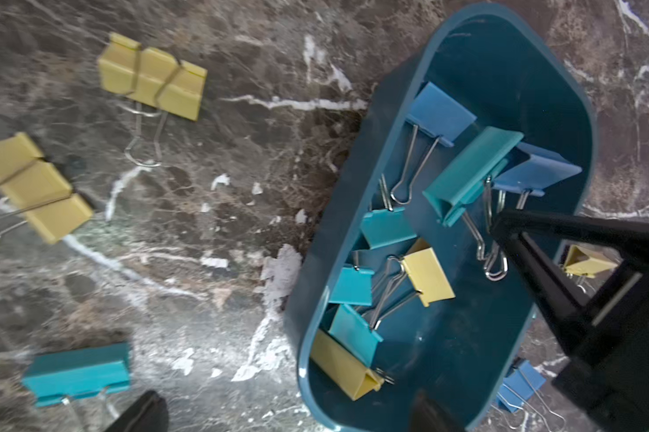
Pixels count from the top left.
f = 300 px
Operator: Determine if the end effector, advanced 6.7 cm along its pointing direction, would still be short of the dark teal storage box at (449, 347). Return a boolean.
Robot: true
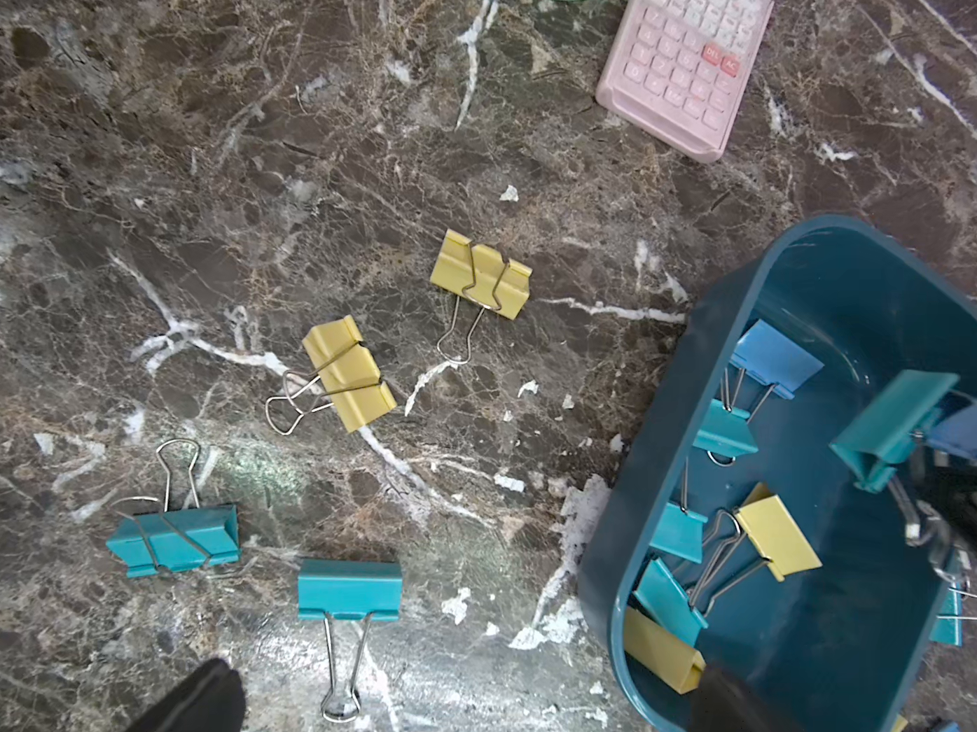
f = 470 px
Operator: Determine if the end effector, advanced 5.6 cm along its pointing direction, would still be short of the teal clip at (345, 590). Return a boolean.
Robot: true
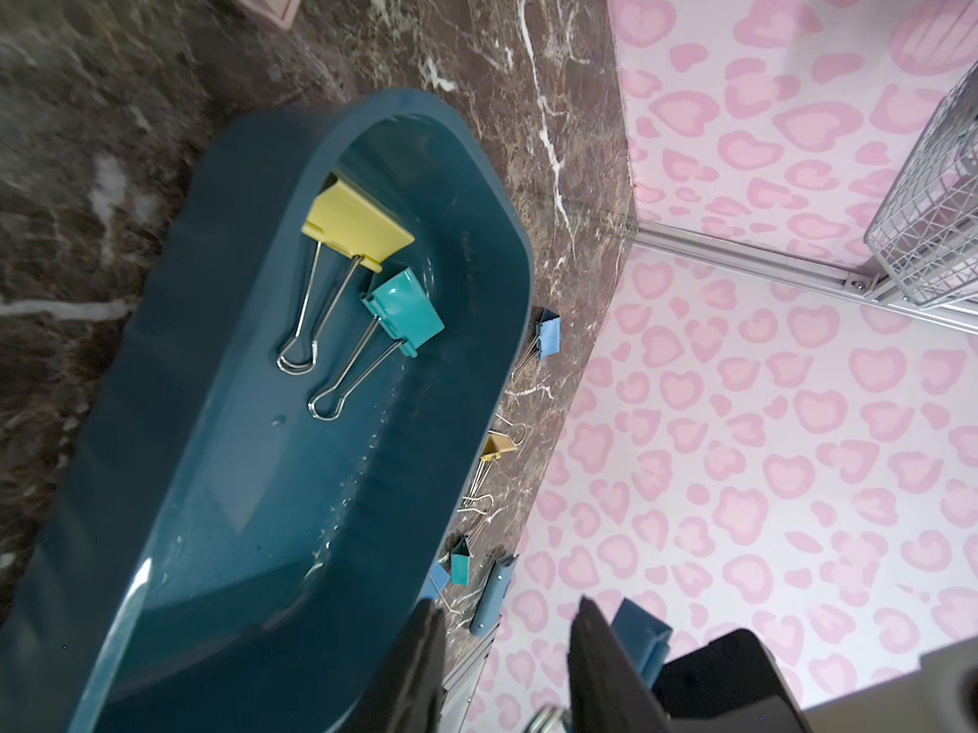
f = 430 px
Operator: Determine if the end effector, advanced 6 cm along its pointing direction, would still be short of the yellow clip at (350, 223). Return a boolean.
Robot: true
